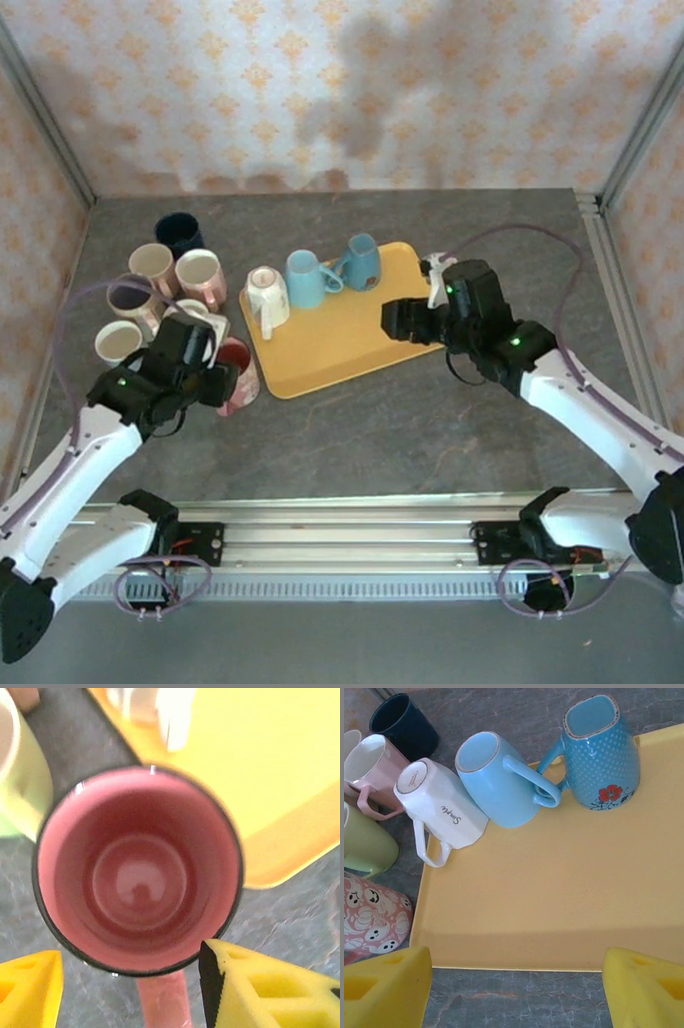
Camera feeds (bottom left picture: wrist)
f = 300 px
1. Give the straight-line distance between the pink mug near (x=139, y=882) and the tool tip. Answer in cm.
about 12.4cm
